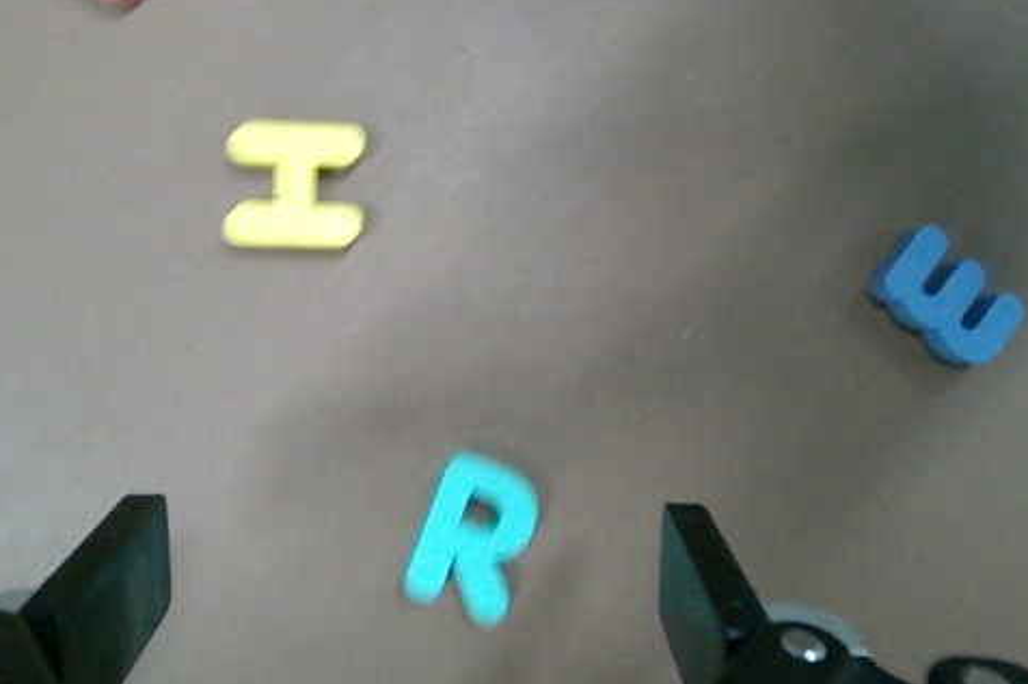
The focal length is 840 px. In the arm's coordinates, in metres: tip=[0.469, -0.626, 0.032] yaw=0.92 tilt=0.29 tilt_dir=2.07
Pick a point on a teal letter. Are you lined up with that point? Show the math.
Teal letter: pixel (474, 534)
Spot straight below the gripper: (407, 511)
Gap right in the image ≈ 0.015 m
Gap up in the image ≈ -0.005 m
Image right, in the arm's axes = (cos(yaw), sin(yaw)) = (cos(0.92), sin(0.92)) = (0.606, 0.796)
Image up, in the arm's axes = (-sin(yaw), cos(yaw)) = (-0.796, 0.606)
Move = gap right · image right + gap up · image up = 0.015 · (0.606, 0.796) + (-0.005) · (-0.796, 0.606) = (0.013, 0.009) m
Goal = tip + move = (0.469, -0.626) + (0.013, 0.009) = (0.482, -0.617) m
Distance to move = √(0.013² + 0.009²) = 0.016 m
Lined up (within 0.02 m)? 0.016 < 0.02, so yes
